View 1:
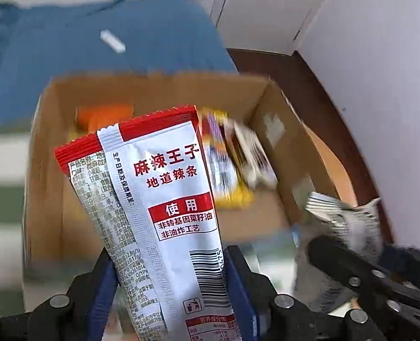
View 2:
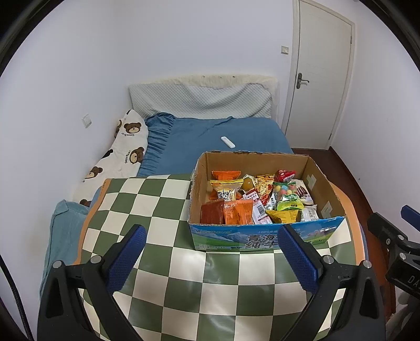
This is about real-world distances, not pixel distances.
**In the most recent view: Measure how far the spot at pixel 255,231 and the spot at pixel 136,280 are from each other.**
29.7 cm

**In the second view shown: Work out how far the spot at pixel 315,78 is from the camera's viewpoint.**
125.6 cm

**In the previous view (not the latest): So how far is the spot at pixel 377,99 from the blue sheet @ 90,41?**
179.6 cm

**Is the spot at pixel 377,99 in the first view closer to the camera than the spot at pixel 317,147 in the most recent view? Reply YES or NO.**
YES

